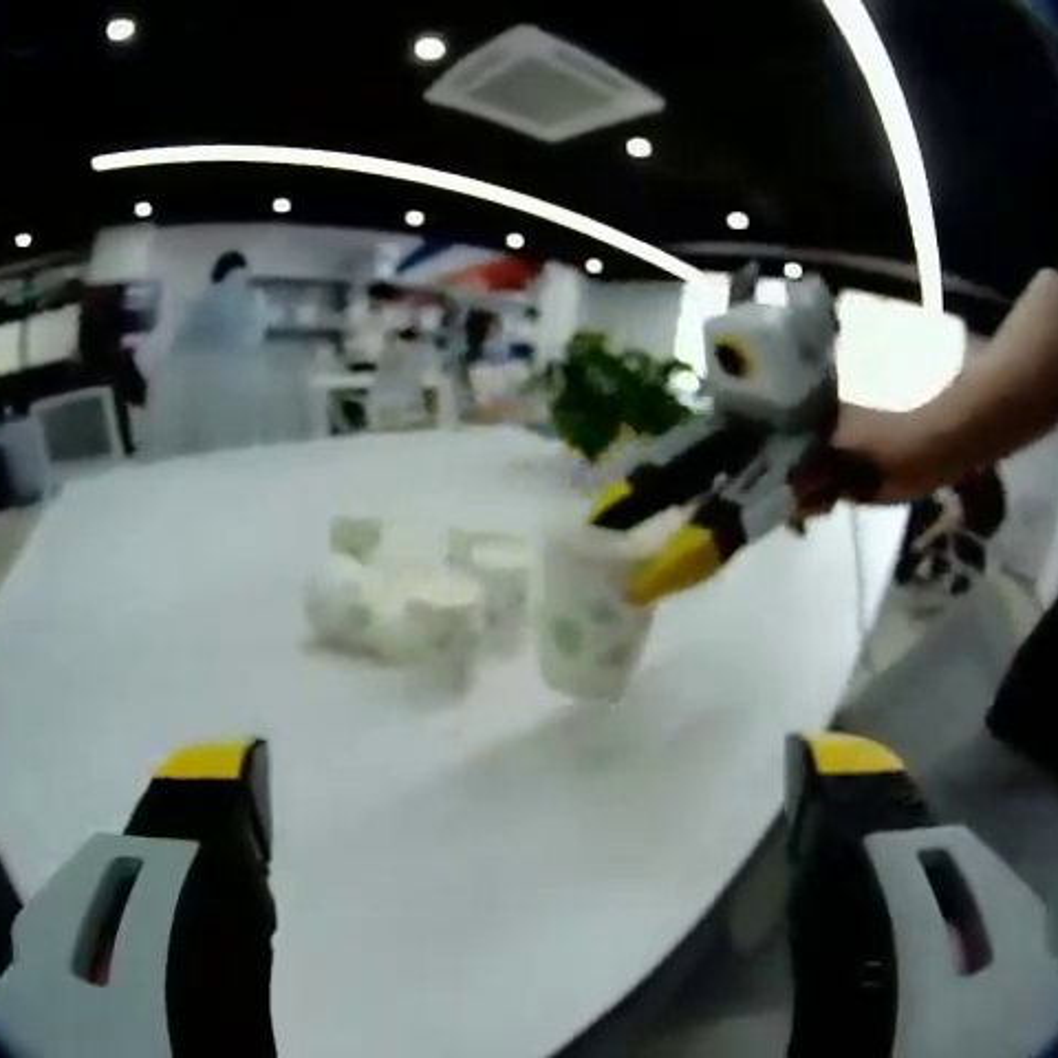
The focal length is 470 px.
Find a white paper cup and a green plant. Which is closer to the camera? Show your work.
White paper cup: at (591, 633), depth ≈ 23.2 cm
Green plant: at (607, 395), depth ≈ 78.8 cm
Comparison: 23.2 < 78.8
Closer: white paper cup
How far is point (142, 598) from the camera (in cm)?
37.8
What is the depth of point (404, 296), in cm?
472.5
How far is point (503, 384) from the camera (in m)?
1.972
